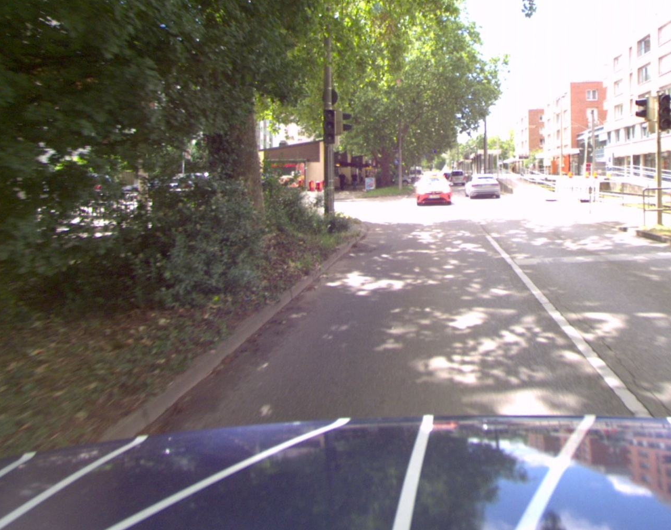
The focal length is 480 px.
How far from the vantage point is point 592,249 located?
866 centimetres

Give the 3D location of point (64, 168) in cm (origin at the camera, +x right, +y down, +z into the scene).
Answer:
(-200, -76, 403)

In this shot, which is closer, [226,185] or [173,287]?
[173,287]

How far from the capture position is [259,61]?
5123mm

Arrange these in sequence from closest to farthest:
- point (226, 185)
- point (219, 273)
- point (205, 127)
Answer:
point (205, 127) < point (219, 273) < point (226, 185)

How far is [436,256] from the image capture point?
951cm

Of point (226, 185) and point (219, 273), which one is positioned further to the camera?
point (226, 185)

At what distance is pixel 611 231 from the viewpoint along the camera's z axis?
416 inches

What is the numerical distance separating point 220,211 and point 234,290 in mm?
1120

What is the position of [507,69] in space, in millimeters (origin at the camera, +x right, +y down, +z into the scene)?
(14973, -16833, 37725)

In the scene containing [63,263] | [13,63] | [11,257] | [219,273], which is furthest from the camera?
[219,273]

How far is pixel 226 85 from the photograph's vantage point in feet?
16.5

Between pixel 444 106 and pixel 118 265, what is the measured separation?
3283 cm

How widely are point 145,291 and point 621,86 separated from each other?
56774 millimetres

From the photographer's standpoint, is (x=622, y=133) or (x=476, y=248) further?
(x=622, y=133)

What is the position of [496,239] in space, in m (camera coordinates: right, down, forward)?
(3.84, -0.56, 10.91)

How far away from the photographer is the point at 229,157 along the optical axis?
7.03 metres

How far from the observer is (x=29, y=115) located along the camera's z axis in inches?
163

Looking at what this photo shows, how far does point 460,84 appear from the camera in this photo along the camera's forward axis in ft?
111

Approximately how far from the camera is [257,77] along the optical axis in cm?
469

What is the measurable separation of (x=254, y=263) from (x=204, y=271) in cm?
97

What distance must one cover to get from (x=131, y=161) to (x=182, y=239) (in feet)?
5.48

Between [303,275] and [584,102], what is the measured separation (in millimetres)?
72342
